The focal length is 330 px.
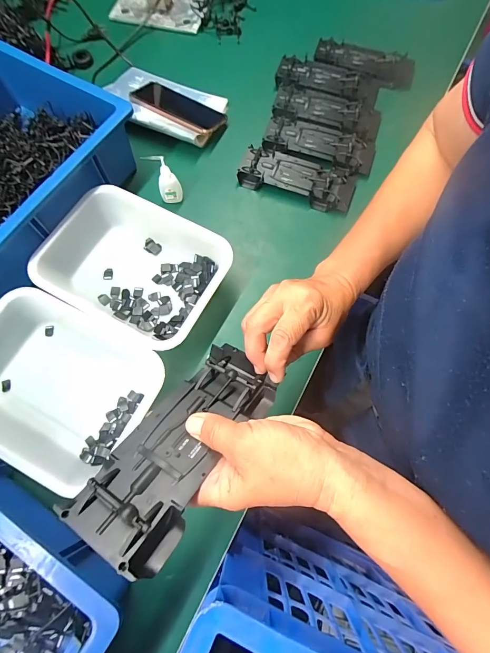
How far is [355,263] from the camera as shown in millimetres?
322

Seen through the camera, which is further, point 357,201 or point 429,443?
point 357,201

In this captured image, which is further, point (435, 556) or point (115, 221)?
point (115, 221)

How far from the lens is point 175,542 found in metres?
0.216

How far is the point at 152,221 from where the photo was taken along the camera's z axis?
0.510 metres

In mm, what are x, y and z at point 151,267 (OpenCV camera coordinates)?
(-148, -93, 524)

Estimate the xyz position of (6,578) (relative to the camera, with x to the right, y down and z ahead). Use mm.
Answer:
(-249, 263, 345)

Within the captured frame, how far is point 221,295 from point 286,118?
0.358 metres

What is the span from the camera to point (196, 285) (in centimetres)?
50.0

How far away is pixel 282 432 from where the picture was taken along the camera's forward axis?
216mm

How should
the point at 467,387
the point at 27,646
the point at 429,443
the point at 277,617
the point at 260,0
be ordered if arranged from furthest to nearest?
the point at 260,0, the point at 27,646, the point at 277,617, the point at 429,443, the point at 467,387

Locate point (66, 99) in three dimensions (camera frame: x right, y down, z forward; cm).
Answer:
(-29.0, -36.9, 53.7)

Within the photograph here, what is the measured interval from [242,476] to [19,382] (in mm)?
409

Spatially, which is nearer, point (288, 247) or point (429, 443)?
point (429, 443)

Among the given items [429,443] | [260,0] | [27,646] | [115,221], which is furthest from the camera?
[260,0]

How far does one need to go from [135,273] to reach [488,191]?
18.01 inches

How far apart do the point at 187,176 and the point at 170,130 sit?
0.080m

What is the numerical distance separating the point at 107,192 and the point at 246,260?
23.7 cm

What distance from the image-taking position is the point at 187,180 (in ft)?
1.897

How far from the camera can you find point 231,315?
499 millimetres

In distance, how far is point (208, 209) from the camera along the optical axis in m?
0.564

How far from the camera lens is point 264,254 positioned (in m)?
0.539

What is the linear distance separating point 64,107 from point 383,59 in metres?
0.614
